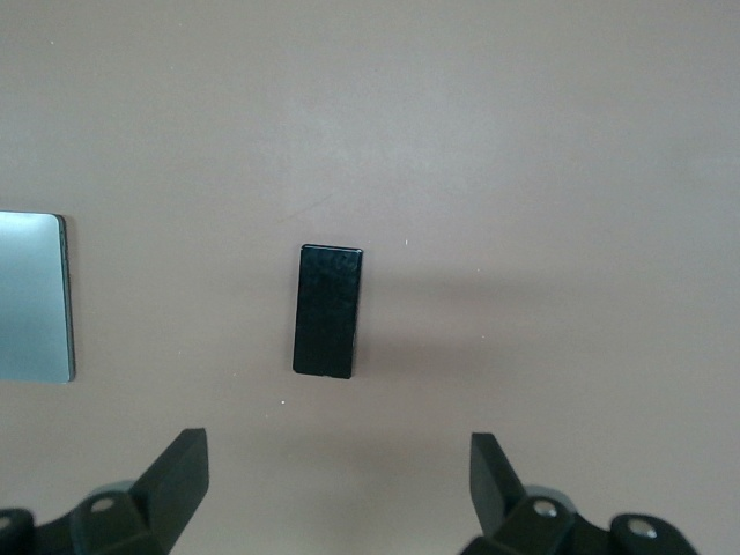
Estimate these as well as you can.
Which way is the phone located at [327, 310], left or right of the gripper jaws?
Left for the phone located at [327, 310].
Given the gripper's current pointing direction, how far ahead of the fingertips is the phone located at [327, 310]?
36.7 cm along the approach axis.
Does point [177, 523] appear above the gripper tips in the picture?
No.
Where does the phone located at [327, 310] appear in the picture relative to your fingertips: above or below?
The phone located at [327, 310] appears above the fingertips in the picture.
